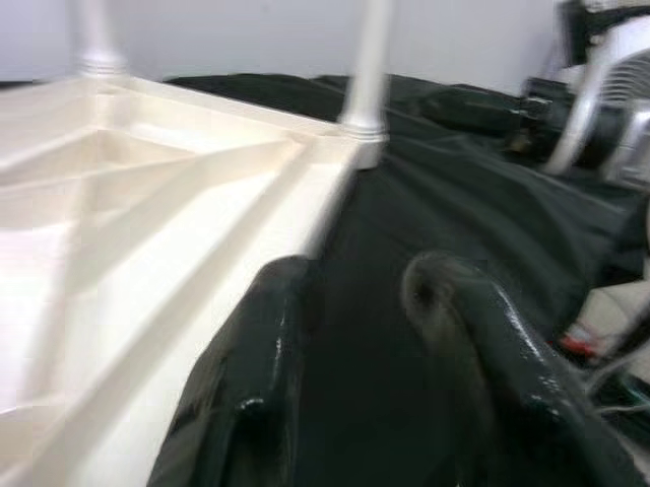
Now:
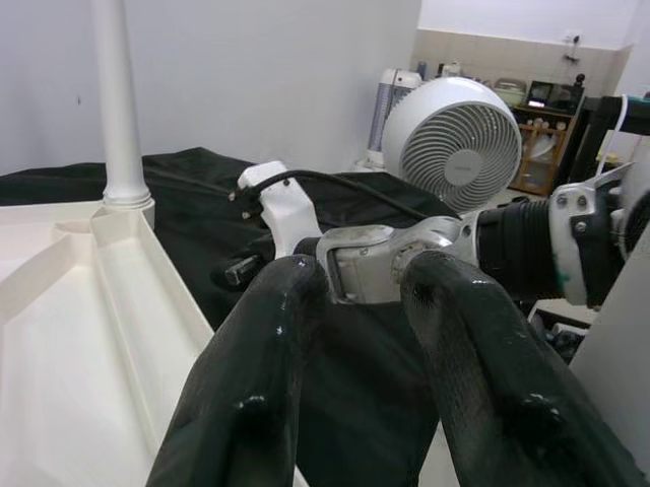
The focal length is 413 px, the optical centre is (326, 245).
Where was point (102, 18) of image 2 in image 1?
out of view
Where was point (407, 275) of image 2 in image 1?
on the gripper
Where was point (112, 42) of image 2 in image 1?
out of view
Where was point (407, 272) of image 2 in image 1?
on the gripper
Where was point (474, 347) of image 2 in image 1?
on the gripper
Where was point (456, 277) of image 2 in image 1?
on the gripper
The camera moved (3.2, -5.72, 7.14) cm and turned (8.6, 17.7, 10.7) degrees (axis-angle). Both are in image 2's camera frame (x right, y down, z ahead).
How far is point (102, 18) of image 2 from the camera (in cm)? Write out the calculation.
Same point in image 1: out of view, so can't triangulate
Depth: about 37.0 cm
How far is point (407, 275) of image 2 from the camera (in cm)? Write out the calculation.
Same point in image 1: it moves with the camera, so can't triangulate
Depth: about 10.0 cm
